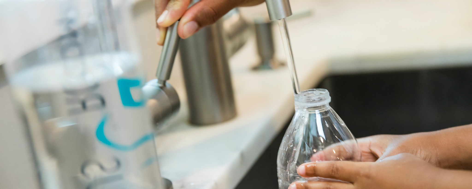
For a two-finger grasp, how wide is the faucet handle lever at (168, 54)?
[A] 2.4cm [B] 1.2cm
[B] 1.2cm
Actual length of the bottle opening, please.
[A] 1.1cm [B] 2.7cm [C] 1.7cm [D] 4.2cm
[B] 2.7cm
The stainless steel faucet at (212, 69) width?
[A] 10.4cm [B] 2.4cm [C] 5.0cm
[C] 5.0cm
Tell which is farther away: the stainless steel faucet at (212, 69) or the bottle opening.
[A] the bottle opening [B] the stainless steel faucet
[B] the stainless steel faucet
